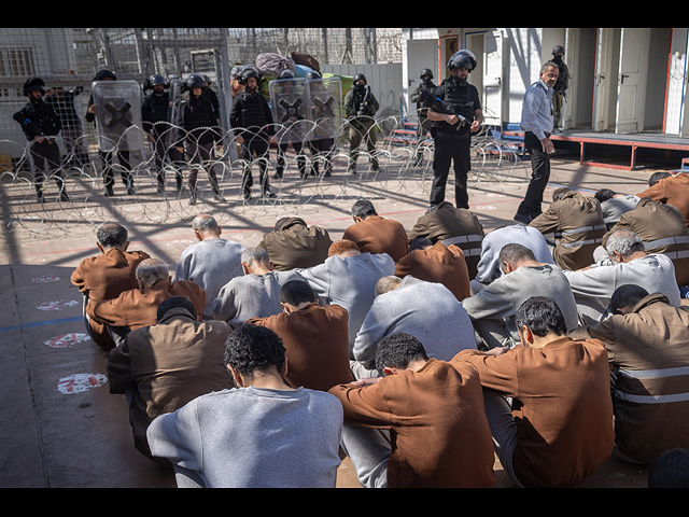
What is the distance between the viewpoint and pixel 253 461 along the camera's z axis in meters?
2.24

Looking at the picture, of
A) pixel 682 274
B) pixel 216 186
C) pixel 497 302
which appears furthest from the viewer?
pixel 216 186

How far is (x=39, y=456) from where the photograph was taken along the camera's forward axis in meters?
3.33

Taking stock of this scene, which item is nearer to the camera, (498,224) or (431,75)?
(498,224)

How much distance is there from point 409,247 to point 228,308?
5.41ft

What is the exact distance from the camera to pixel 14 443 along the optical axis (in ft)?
11.3

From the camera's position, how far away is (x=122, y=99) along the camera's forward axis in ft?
31.2

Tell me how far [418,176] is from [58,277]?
6.91m

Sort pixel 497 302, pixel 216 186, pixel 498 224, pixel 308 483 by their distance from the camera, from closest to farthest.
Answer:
1. pixel 308 483
2. pixel 497 302
3. pixel 498 224
4. pixel 216 186

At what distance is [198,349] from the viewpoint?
10.1ft

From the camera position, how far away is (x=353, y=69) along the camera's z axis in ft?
60.5

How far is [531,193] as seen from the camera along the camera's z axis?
752 centimetres

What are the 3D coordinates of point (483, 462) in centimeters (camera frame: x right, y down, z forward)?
(56, 82, 258)

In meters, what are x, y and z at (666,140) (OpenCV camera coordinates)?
(5.52, -2.02, 10.94)

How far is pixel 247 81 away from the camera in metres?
9.42

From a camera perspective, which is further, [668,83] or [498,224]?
[668,83]

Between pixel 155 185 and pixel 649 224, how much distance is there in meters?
8.65

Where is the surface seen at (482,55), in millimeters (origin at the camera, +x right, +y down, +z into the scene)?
(3333, -4889, 15406)

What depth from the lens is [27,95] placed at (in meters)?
9.66

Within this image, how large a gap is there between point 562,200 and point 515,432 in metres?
3.13

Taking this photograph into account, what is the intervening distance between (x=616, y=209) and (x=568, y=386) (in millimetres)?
3824

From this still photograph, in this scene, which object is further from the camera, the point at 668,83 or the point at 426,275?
the point at 668,83

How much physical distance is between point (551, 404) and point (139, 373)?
1.92m
